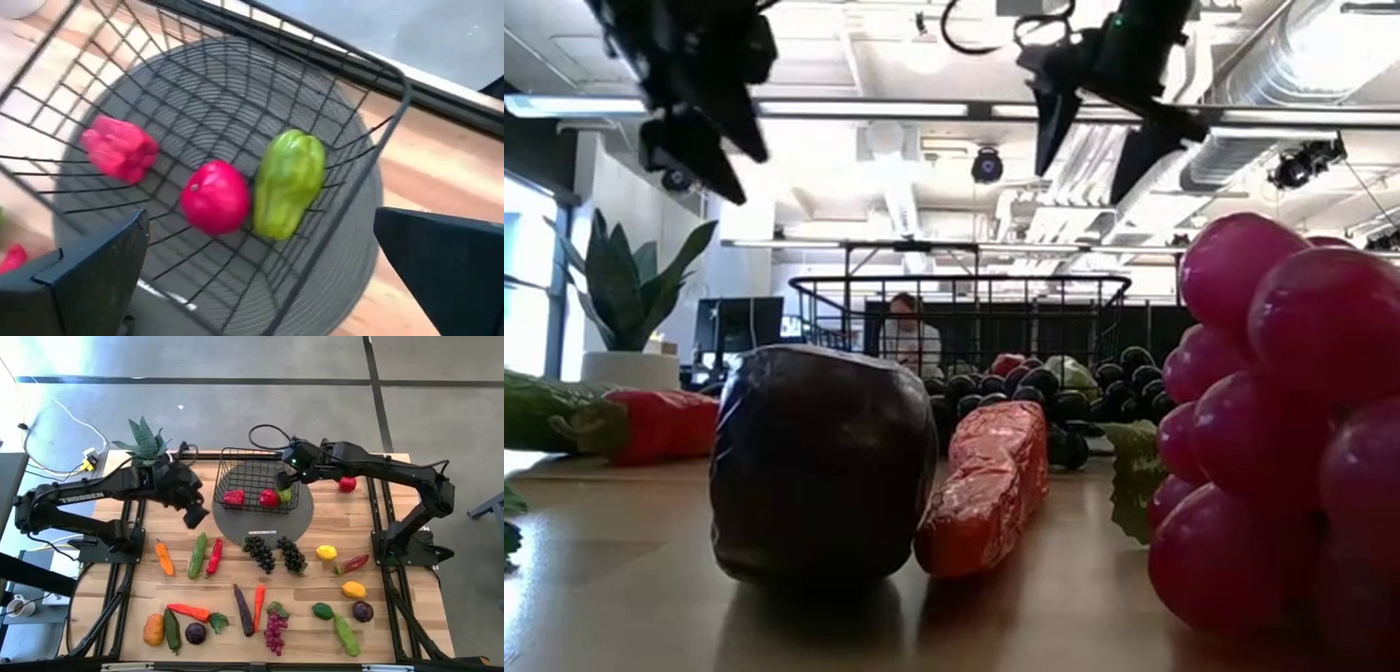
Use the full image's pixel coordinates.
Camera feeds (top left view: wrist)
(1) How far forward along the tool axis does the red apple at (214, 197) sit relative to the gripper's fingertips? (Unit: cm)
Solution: 15.2
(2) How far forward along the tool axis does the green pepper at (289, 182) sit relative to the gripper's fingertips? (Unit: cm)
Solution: 15.1
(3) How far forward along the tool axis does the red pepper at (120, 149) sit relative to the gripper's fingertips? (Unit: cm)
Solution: 19.4
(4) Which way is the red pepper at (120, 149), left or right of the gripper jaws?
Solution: left
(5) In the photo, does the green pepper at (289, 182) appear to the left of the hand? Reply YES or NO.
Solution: NO
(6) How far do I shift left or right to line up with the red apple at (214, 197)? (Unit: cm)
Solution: left 3.0
